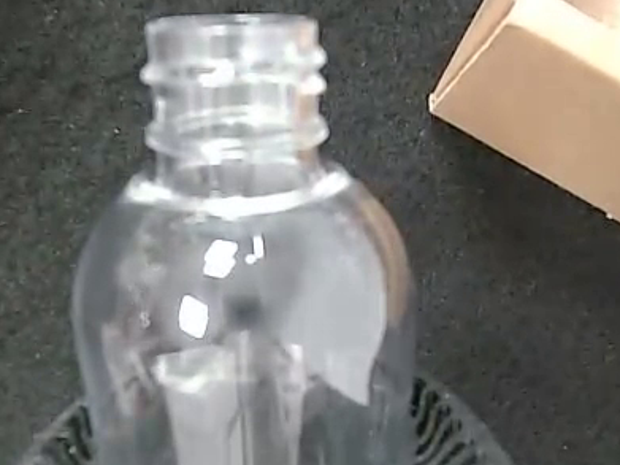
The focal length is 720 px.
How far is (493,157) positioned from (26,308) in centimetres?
11.7

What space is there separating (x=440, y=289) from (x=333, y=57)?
0.062m

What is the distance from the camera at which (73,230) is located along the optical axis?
0.542ft

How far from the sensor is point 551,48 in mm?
136

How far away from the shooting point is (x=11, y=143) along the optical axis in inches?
6.56

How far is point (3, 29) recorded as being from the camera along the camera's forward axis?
170 millimetres

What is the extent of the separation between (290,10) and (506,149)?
0.205 ft

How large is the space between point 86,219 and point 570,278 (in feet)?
0.382

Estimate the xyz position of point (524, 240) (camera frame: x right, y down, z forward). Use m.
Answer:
(0.052, 0.002, 0.177)

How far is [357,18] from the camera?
0.591 ft

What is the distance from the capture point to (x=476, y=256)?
17.5cm

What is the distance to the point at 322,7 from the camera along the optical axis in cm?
18.0

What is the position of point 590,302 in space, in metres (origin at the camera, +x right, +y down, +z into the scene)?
(0.068, 0.017, 0.176)

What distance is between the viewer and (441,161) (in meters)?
0.177

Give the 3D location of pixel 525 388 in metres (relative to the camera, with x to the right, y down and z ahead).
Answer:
(0.052, 0.037, 0.172)

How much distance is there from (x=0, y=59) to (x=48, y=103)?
15 mm

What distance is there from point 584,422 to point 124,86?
0.135 metres

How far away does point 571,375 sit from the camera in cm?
17.3
